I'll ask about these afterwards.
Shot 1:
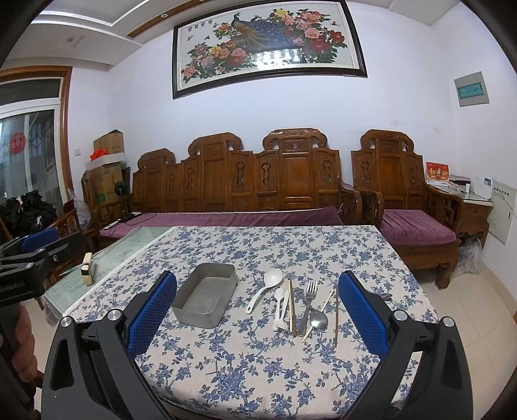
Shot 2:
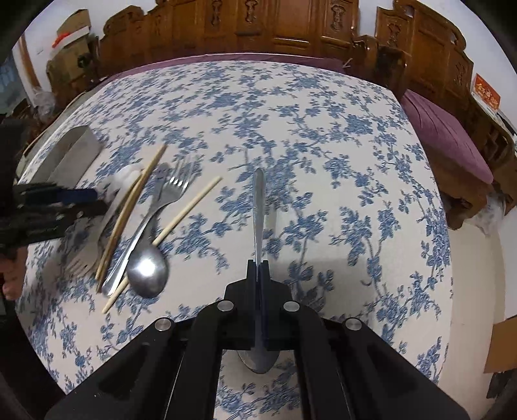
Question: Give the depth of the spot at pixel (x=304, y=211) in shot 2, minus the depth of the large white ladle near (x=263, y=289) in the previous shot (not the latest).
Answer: -32 cm.

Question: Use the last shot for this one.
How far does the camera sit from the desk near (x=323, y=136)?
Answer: Roughly 25 cm.

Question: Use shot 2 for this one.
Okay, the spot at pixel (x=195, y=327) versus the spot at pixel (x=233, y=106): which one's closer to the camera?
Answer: The spot at pixel (x=195, y=327).

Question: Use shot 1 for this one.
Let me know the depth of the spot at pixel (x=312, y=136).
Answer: Roughly 145 cm.

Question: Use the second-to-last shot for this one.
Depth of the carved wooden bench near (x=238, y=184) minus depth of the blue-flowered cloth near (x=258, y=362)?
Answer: Roughly 133 cm.

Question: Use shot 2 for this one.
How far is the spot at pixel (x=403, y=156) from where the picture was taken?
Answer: Roughly 23 cm.

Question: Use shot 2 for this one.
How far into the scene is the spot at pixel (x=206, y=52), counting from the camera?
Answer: Roughly 89 cm.

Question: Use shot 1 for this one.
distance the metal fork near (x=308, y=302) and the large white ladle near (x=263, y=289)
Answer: Roughly 12 cm.

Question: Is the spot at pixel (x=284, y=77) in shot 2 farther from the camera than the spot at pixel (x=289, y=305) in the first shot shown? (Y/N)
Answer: N.

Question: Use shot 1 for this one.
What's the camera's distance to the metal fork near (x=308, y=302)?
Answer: Roughly 46 cm.

